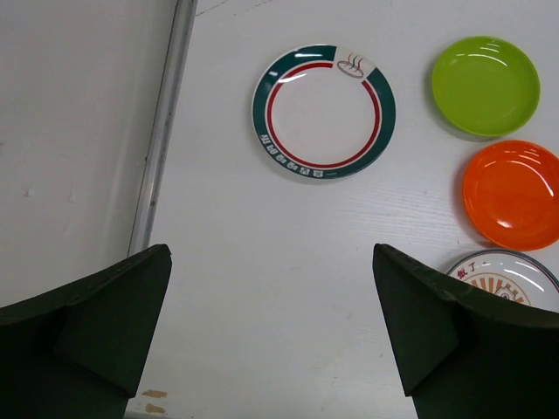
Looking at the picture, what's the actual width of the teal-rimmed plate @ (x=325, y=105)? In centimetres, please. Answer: 20.0 centimeters.
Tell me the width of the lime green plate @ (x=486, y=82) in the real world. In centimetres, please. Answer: 14.7 centimeters.
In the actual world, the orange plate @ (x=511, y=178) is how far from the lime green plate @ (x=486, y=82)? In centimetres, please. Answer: 14.4 centimeters.
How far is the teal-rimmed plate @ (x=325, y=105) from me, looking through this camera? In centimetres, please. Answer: 48.7 centimeters.
